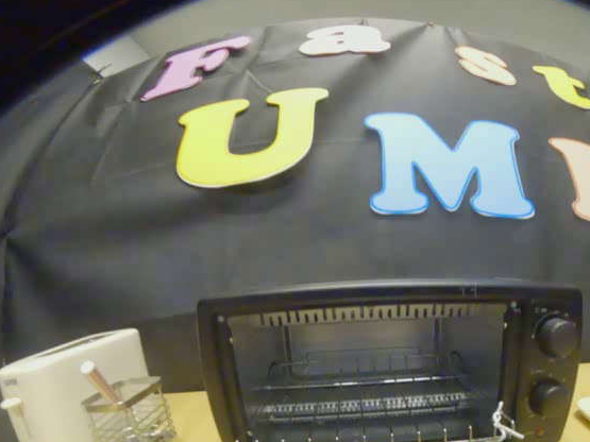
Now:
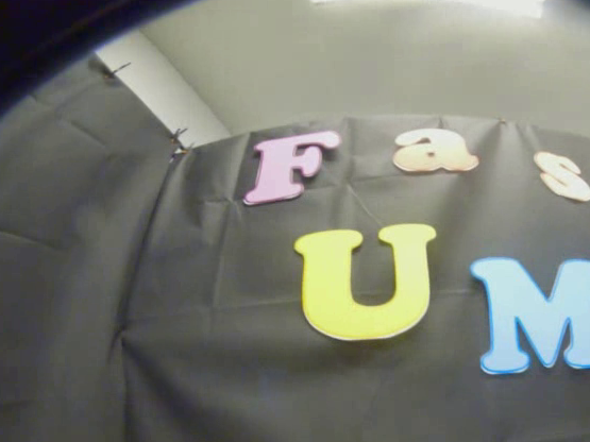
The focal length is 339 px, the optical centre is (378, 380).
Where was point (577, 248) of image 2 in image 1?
[493, 116]
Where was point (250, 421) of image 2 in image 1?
[116, 291]
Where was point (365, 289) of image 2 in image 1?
[243, 142]
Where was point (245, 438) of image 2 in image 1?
[108, 303]
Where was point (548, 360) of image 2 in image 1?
[450, 204]
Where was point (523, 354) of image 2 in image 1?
[421, 196]
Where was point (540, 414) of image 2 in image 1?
[439, 265]
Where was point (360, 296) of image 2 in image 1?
[237, 148]
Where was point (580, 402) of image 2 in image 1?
[489, 250]
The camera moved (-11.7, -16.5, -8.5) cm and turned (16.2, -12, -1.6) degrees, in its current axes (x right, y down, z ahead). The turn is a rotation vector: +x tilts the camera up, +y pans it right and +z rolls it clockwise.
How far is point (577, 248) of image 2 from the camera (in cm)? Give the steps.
Same point in image 1: (493, 116)
Lens distortion: too large to triangulate
Depth ≈ 76.5 cm
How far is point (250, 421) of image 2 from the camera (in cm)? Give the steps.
Same point in image 1: (116, 291)
Lens distortion: too large to triangulate
Depth ≈ 76.3 cm
